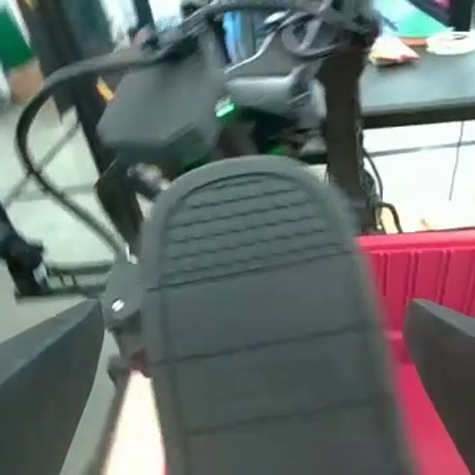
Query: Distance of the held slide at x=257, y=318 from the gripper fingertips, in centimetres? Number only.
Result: 1.8
